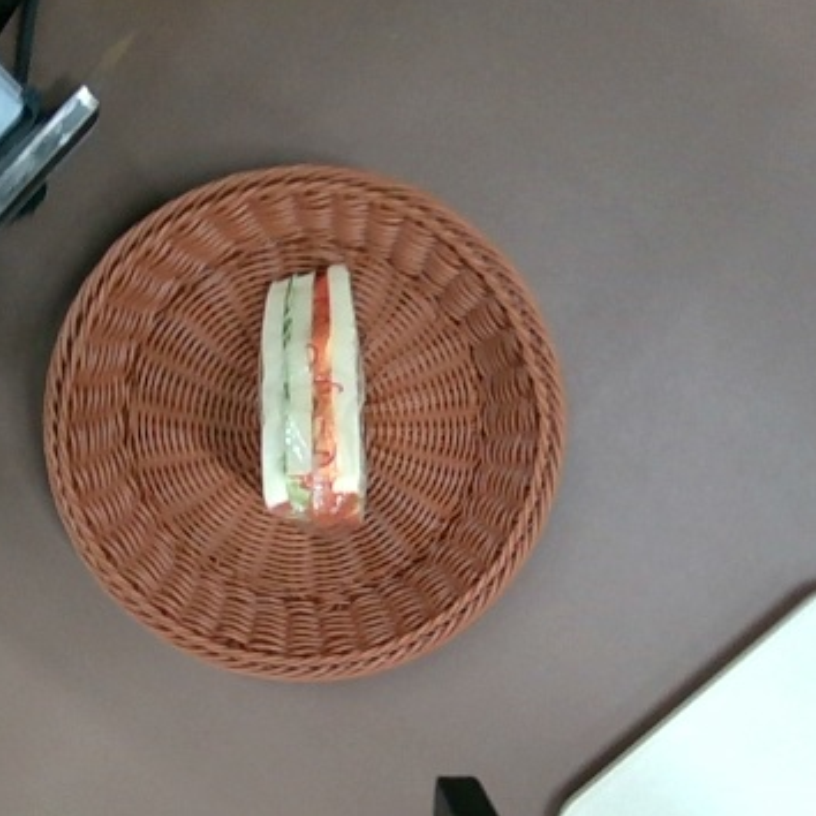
1. Would the sandwich fit inside a box that only just holds the basket at 171,558?
[A] yes
[B] no
A
2. If a list named the sandwich as the compact one and the basket at 171,558 as the bulky one, would the list contain an error?
[A] no
[B] yes
A
